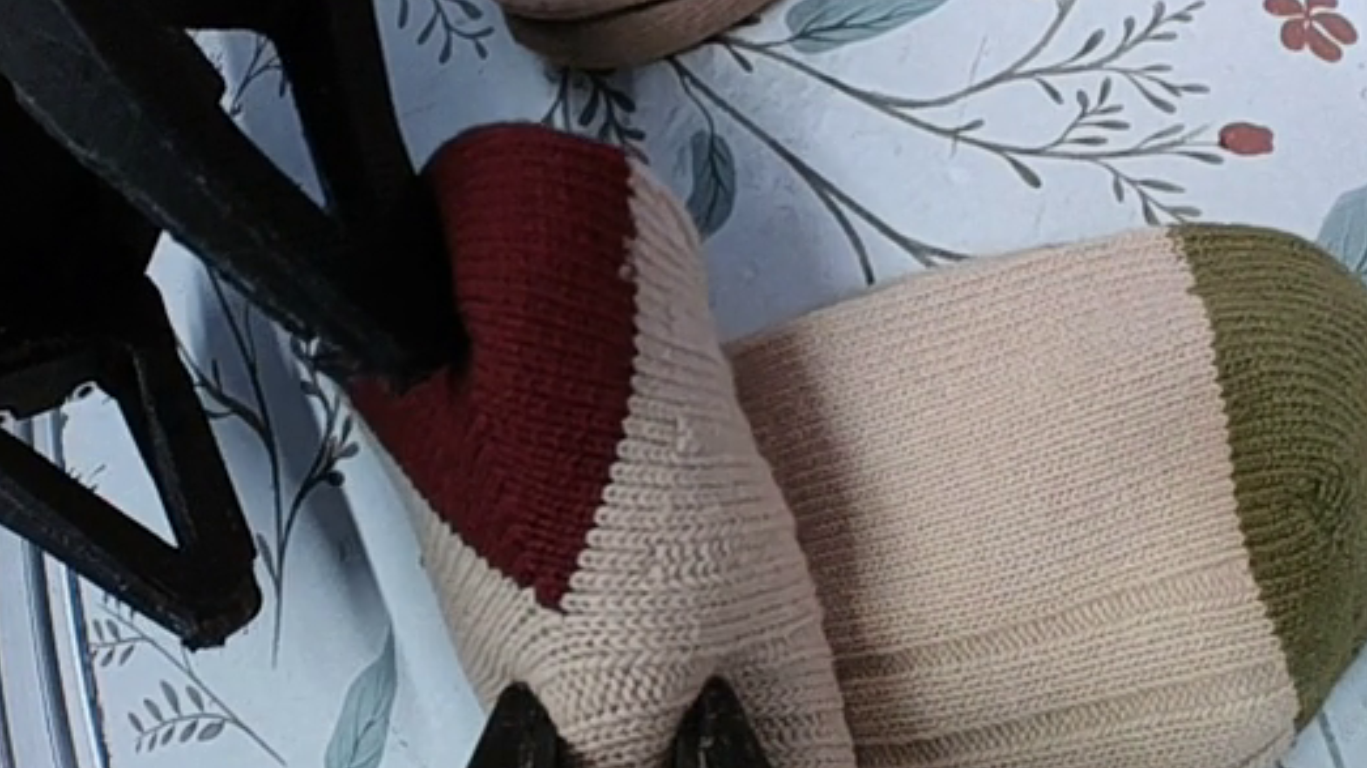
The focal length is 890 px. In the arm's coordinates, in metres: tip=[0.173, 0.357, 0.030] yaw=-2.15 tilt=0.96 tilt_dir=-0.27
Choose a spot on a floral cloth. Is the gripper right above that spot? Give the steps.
Floral cloth: pixel (1093, 9)
Going straight down, the gripper lands at: (619, 718)
Error right in the picture ≈ 0.080 m
Error up in the picture ≈ 0.102 m
Picture right, in the arm's axes = (cos(yaw), sin(yaw)) = (cos(-2.15), sin(-2.15)) = (-0.547, -0.837)
Picture up, in the arm's axes = (-sin(yaw), cos(yaw)) = (0.837, -0.547)
Move = error right × picture right + error up × picture up = 0.080 × (-0.547, -0.837) + 0.102 × (0.837, -0.547) = (0.042, -0.123) m
New position = tip + move = (0.173, 0.357) + (0.042, -0.123) = (0.215, 0.234) m
Length of the move = √(0.042² + (-0.123)²) = 0.130 m
Lined up (within 0.02 m)? 0.130 ≥ 0.02, so no
